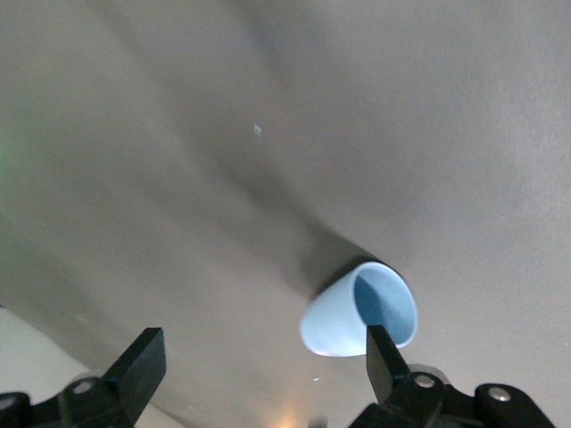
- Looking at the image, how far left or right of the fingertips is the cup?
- right by 9.3 cm
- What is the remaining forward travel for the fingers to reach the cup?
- 17.9 cm
